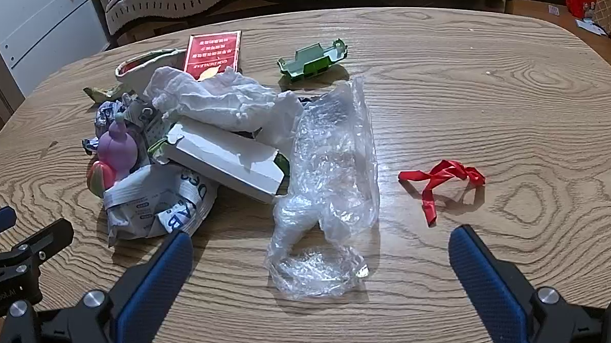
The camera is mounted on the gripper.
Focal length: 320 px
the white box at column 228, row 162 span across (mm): 38
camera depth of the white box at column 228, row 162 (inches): 9
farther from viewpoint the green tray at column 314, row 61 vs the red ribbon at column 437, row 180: green tray
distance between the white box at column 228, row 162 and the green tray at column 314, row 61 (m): 0.17
